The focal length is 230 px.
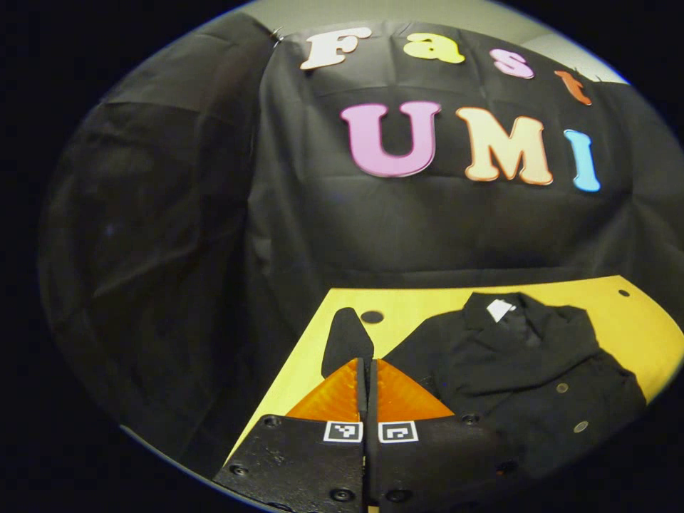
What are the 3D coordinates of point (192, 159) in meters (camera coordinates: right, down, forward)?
(-0.343, -0.243, 0.376)

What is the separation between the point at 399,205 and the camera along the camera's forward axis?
639 mm

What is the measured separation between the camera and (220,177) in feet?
1.619

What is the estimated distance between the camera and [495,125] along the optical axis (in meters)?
0.451

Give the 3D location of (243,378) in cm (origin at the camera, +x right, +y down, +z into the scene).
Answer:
(-30.5, 40.0, 52.7)

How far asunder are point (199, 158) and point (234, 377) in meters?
0.636

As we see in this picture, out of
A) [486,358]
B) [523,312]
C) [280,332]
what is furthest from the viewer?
[280,332]

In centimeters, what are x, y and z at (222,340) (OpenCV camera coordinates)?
(-31.5, 23.9, 48.6)

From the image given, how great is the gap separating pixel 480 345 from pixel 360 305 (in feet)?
0.909

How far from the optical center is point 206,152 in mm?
417

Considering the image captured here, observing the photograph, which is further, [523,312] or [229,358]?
[229,358]

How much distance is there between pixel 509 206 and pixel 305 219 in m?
0.662

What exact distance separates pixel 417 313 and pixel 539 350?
26.4cm

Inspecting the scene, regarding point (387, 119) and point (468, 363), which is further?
point (387, 119)

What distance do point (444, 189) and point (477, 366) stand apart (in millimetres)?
535

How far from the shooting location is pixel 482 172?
1.730 ft

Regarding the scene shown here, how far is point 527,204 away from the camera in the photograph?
0.515m

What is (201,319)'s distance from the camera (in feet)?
1.371

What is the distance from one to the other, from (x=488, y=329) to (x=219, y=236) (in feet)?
2.124

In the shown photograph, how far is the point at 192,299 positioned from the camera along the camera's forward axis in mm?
402

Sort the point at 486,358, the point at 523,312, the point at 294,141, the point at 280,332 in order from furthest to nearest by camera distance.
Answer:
the point at 280,332 > the point at 294,141 > the point at 523,312 > the point at 486,358

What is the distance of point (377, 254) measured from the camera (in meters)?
0.717
